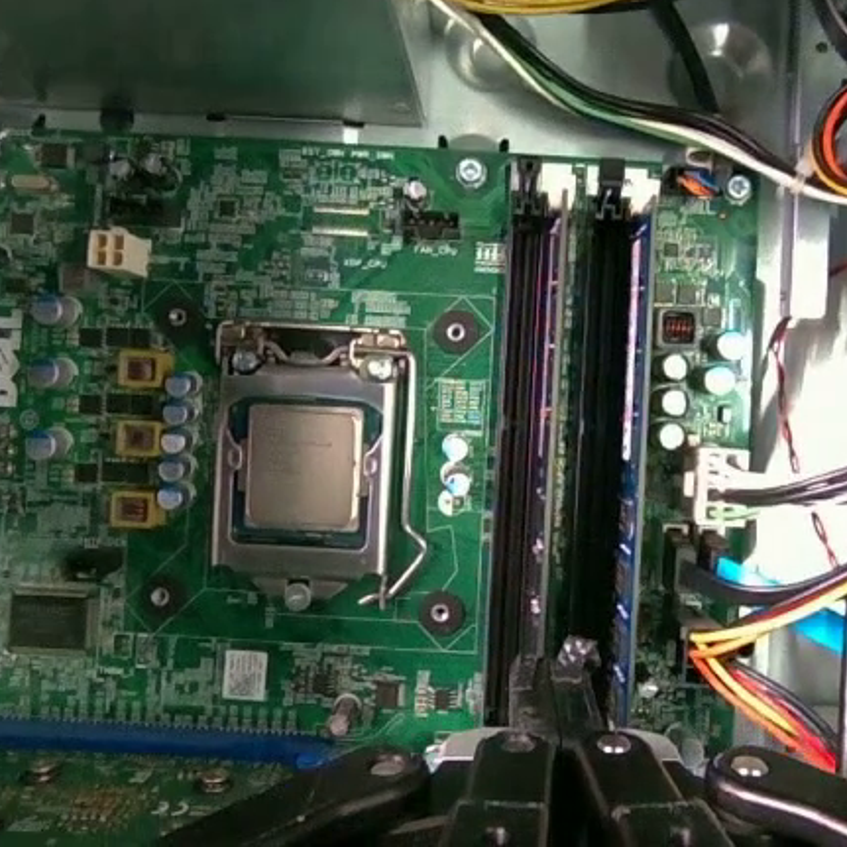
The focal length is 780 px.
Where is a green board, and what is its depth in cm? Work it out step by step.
Location: (266, 232)
Endpoints: (174, 723), (197, 138)
Apparent size = sqrt((197 - 174)^2 + (723 - 138)^2) = 585 px
Actual size ≈ 15.8 cm
Distance from the camera = focal length * actual size / apparent size = 780 * 15.8 / 585 = 21.1 cm
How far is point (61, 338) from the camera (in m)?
0.209
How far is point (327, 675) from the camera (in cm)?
20.7
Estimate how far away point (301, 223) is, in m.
0.210
